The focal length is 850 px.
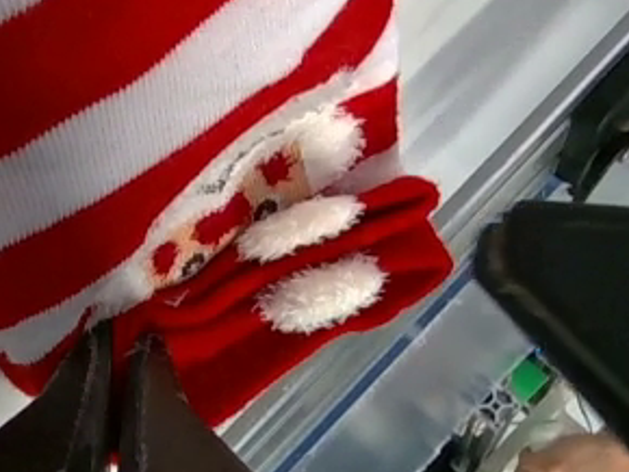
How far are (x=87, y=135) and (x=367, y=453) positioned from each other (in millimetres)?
396

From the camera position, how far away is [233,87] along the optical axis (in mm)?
101

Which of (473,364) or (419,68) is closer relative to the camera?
(419,68)

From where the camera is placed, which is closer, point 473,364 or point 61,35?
point 61,35

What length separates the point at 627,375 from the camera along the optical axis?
16.3 centimetres

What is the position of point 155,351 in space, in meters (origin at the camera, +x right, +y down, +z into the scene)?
(-0.024, 0.018, 0.127)

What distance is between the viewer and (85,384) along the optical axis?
109mm

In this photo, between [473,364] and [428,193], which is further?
[473,364]

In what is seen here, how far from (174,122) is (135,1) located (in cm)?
2.0

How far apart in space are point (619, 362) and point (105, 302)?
0.095 meters

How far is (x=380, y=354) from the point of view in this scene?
338 millimetres

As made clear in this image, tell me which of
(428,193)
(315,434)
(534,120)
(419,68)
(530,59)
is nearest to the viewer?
(428,193)

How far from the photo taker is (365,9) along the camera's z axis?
116 mm

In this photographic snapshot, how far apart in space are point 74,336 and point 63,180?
3.8 centimetres

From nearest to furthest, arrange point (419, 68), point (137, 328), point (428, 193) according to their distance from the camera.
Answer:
point (137, 328)
point (428, 193)
point (419, 68)

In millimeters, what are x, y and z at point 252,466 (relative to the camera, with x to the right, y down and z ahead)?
(-22, 83, 303)

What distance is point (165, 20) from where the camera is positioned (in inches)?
3.34

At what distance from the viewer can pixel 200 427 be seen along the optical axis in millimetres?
98

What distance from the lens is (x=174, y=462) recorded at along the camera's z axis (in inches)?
3.42

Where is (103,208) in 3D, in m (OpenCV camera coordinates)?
(-0.025, -0.003, 0.099)

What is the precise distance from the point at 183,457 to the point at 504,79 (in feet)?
0.575

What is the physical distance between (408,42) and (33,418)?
0.366ft

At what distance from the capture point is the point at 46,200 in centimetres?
9.2
